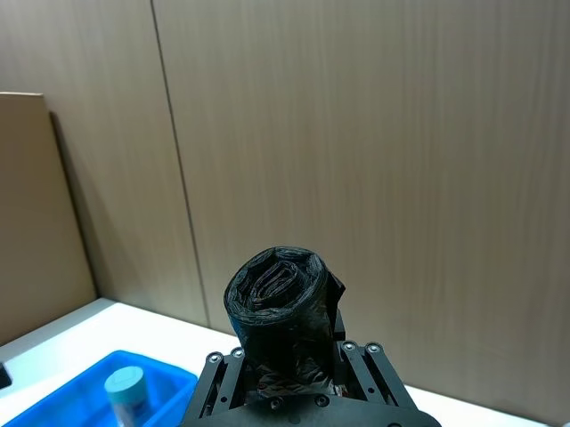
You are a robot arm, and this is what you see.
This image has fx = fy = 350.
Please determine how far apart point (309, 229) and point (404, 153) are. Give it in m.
I'd say 0.179m.

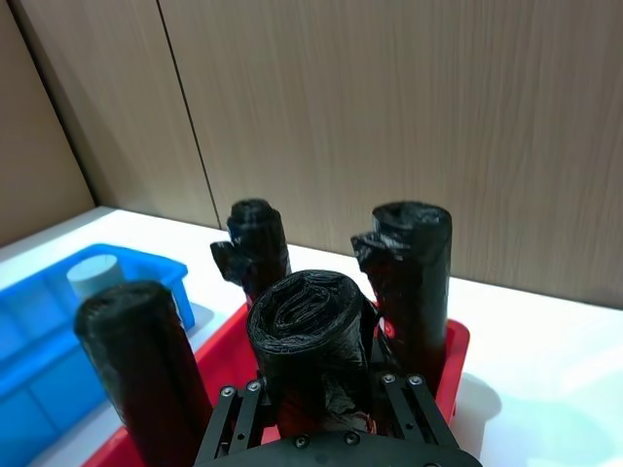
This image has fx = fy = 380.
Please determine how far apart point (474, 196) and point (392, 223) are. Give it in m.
I'd say 0.207m.

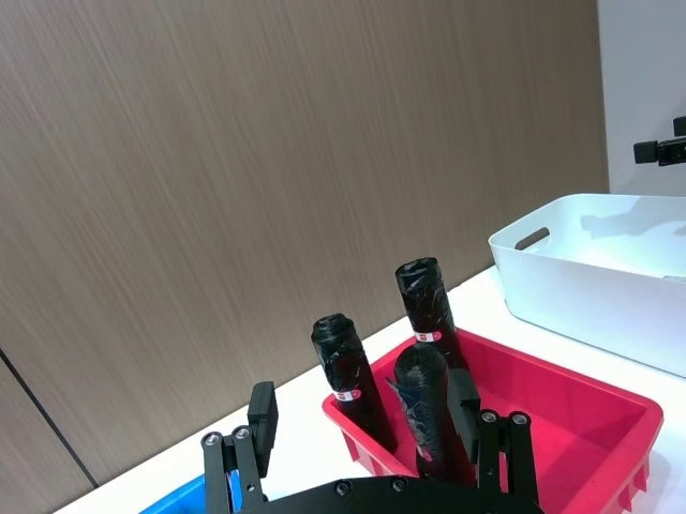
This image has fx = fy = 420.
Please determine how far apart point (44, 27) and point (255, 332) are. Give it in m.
I'd say 0.403m.

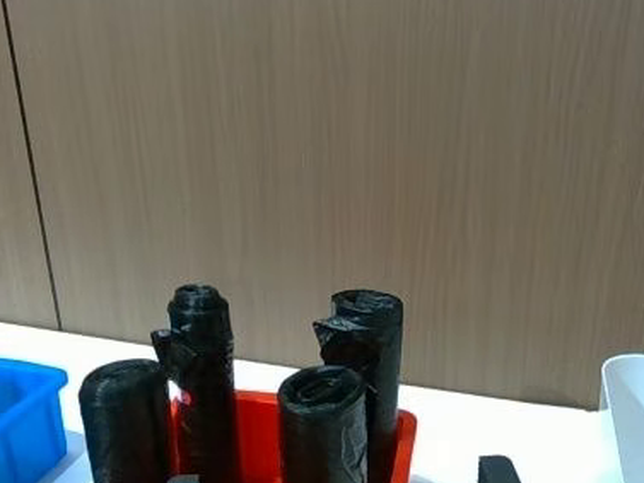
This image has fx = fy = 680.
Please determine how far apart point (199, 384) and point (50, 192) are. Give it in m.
I'd say 0.353m.

